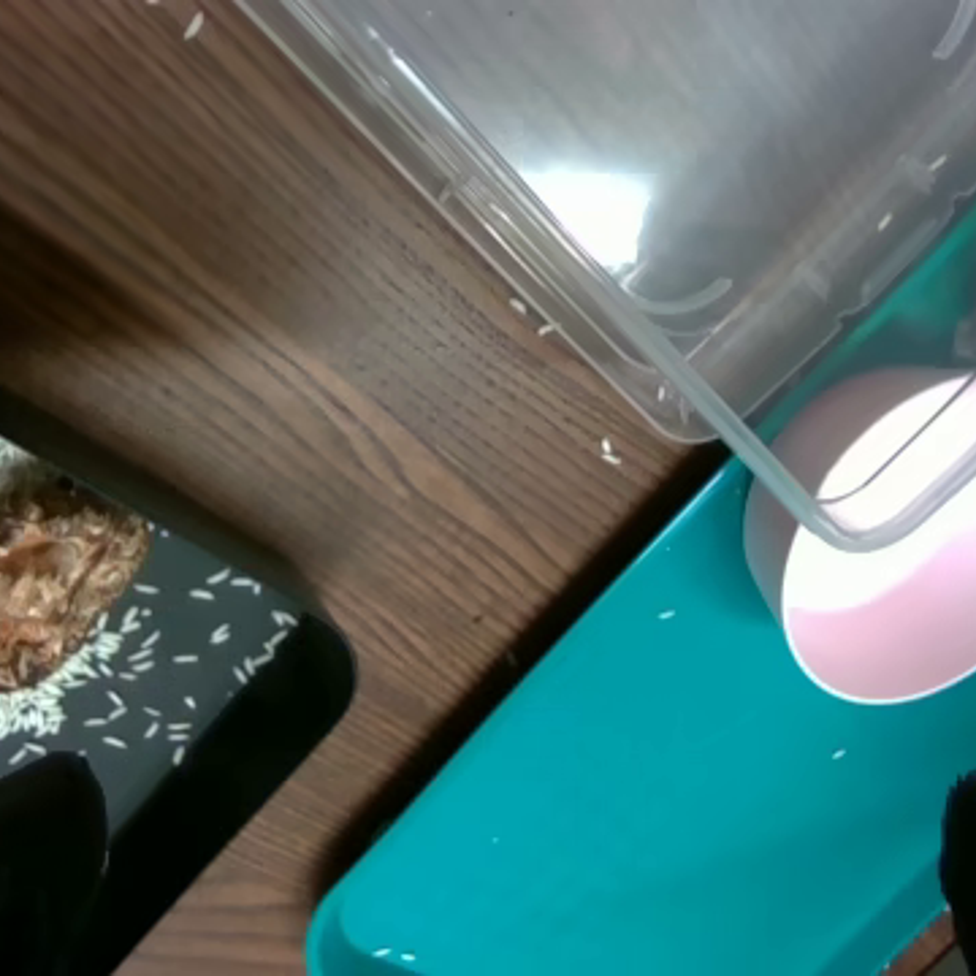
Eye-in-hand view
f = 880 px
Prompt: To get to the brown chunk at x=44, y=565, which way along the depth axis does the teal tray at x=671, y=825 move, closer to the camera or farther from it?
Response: Closer.

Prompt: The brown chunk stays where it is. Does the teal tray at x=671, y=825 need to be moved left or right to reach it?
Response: Left.

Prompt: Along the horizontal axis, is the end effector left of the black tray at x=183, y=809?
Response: No.

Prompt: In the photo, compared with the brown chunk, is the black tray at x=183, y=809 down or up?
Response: Down.

